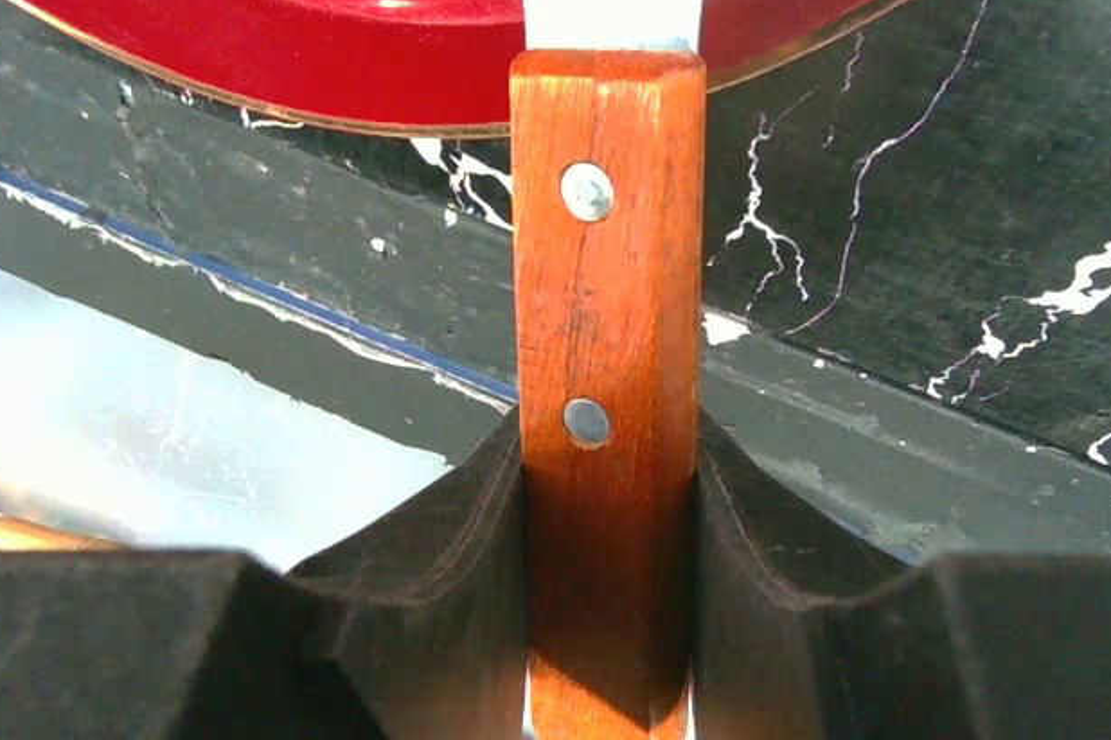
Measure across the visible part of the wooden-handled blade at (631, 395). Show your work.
True span ≈ 2.3 cm
Opposite edges: (520, 395), (696, 395)
Apparent span = 696 − 520 = 176 px
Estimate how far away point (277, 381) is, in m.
0.285
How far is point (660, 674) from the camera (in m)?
0.113
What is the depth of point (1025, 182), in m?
0.137
